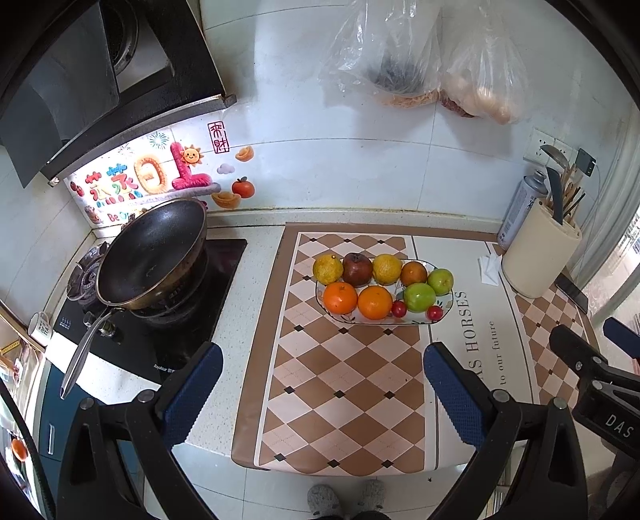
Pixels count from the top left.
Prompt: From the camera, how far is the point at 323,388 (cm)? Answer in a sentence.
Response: The range from the camera to the point at 323,388 is 37.6 centimeters.

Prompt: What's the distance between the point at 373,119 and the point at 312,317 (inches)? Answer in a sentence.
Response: Taking depth into account, the point at 373,119 and the point at 312,317 are 16.4 inches apart.

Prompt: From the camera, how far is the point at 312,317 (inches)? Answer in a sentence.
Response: Relative to the camera, the point at 312,317 sits at a depth of 18.3 inches.

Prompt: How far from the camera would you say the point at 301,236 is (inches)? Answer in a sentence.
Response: Looking through the camera, the point at 301,236 is about 24.2 inches away.

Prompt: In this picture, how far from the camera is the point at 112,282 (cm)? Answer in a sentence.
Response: In camera coordinates, the point at 112,282 has a depth of 40.6 centimeters.

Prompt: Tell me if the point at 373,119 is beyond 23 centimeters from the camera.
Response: Yep

